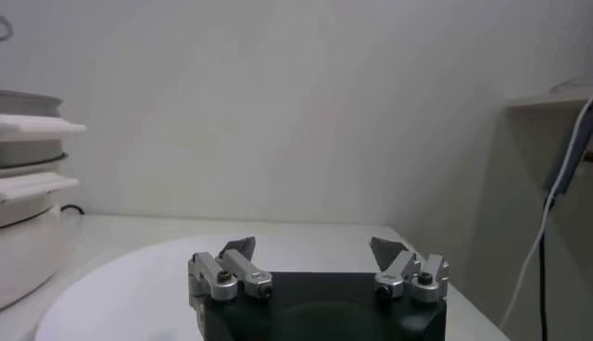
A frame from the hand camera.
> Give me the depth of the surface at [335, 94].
approximately 591 mm
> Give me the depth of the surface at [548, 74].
approximately 610 mm
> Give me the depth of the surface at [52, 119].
approximately 309 mm
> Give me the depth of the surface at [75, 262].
approximately 407 mm
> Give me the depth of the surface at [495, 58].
approximately 598 mm
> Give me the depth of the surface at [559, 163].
approximately 432 mm
